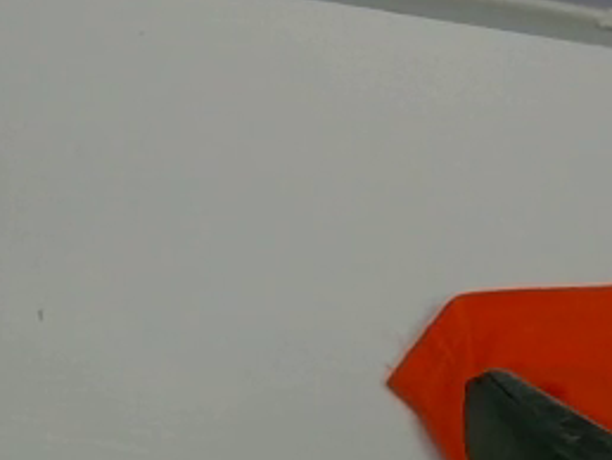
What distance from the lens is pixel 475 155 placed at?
1.778 feet

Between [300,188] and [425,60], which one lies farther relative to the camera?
[425,60]

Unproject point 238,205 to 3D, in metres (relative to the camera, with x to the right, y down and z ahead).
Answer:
(-0.037, -0.013, 0.500)

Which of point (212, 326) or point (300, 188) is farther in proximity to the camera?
point (300, 188)

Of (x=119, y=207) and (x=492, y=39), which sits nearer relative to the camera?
(x=119, y=207)

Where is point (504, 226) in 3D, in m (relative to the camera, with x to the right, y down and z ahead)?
(0.108, -0.001, 0.518)

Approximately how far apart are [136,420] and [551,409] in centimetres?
33.3

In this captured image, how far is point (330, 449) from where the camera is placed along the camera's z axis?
0.434m

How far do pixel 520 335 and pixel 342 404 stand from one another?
0.327ft

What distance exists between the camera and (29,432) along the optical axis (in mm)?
416

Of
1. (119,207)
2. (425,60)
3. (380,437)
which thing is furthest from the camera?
(425,60)

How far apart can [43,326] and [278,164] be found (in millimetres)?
157

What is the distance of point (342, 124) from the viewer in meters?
0.540

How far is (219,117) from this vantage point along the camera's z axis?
20.84 inches

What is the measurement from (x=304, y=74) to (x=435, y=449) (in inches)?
9.26

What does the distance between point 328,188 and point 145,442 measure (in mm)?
175

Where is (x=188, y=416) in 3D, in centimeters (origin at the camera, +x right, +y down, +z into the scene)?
(-5.6, 8.8, 43.3)

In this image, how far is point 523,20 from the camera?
61.6 centimetres

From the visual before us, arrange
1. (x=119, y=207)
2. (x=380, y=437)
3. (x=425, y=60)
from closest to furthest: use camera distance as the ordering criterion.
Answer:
(x=380, y=437)
(x=119, y=207)
(x=425, y=60)

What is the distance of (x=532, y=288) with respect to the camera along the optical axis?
0.499 m

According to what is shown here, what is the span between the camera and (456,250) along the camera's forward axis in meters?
0.505

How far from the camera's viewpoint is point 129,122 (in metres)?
0.519

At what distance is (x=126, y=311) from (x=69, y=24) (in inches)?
7.68
